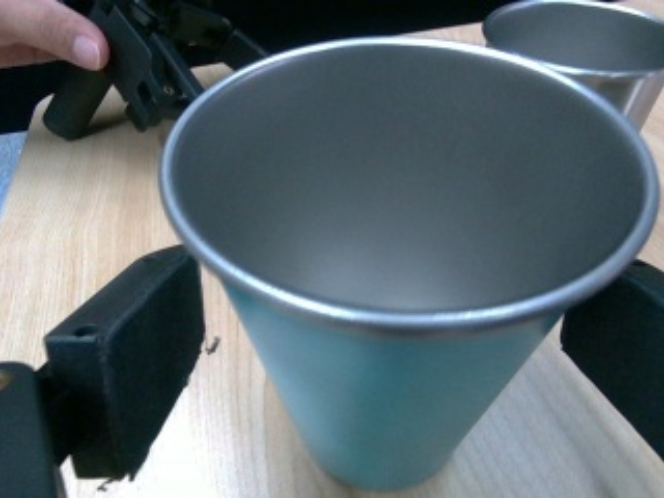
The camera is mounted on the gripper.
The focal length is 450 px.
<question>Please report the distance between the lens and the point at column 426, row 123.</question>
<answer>The camera is 121 millimeters from the point at column 426, row 123.</answer>
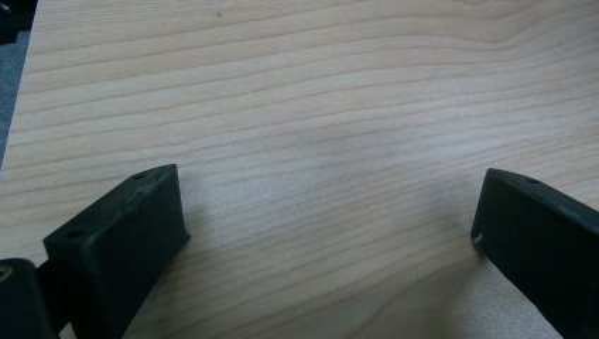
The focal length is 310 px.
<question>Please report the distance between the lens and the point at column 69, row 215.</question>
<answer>The camera is 101 millimeters from the point at column 69, row 215.</answer>
